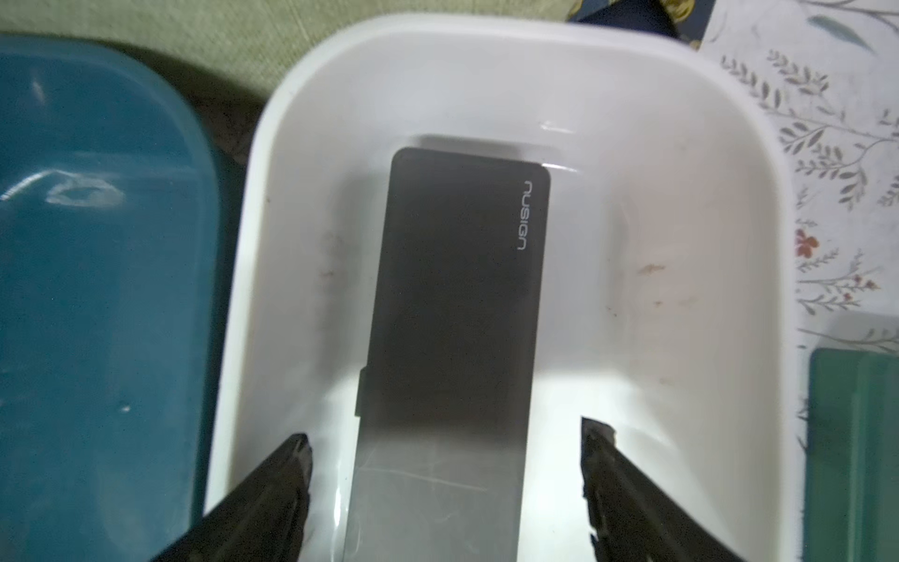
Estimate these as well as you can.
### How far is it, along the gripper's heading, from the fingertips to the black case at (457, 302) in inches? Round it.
2 inches or so.

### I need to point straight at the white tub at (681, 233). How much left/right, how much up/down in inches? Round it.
4 inches right and 2 inches up, roughly.

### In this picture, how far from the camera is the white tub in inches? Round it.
Close to 5 inches.

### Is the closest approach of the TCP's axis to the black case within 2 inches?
Yes.

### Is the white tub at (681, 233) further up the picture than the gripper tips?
Yes.

